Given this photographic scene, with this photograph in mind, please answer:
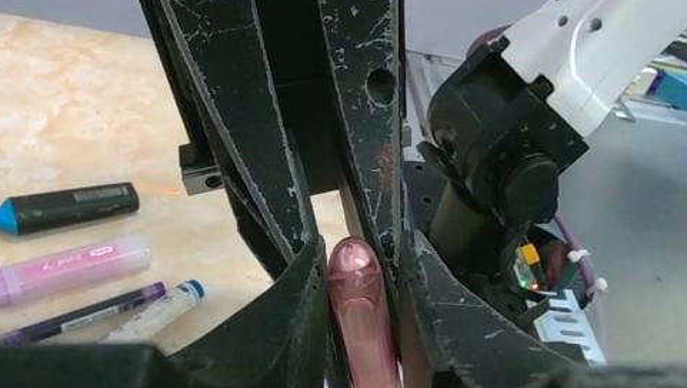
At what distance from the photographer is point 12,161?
1.393ft

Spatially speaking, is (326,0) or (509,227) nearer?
(326,0)

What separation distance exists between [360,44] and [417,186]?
345 mm

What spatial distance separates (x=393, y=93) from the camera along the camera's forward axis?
15.8 centimetres

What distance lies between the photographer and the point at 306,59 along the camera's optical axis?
0.161 meters

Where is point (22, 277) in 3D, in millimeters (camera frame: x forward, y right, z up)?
(344, -175, -45)

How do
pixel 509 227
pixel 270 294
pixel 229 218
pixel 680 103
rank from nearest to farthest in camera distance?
pixel 270 294 < pixel 509 227 < pixel 229 218 < pixel 680 103

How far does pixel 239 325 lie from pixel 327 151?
0.277ft

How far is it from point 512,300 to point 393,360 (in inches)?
11.10

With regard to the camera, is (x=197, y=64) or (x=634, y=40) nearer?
(x=197, y=64)

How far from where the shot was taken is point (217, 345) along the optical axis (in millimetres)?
83

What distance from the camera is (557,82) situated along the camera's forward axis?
12.98 inches

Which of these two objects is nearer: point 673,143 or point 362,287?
point 362,287

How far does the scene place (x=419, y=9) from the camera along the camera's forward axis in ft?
2.168

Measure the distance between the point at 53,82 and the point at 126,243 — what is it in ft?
0.653

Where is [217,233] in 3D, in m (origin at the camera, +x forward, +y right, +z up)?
(0.419, -0.084, -0.026)

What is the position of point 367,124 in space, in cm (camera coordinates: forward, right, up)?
(15.6, 0.6, 1.8)

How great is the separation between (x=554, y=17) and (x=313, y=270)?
0.272 m

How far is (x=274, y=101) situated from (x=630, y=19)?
246mm

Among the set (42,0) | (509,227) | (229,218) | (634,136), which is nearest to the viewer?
(509,227)

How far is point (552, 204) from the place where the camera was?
364 millimetres

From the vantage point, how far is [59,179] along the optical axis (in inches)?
16.62

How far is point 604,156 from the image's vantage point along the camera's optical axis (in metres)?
0.611
